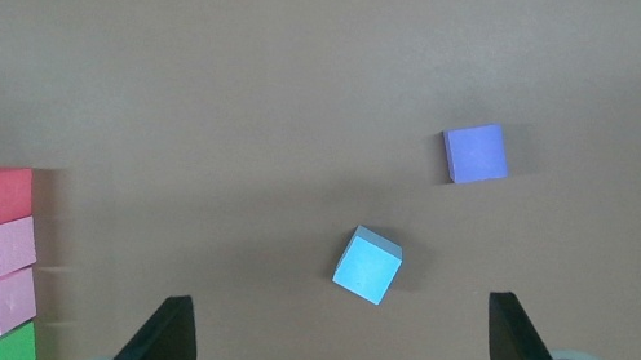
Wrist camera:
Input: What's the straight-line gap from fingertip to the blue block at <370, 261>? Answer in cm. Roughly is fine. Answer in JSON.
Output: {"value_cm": 41}
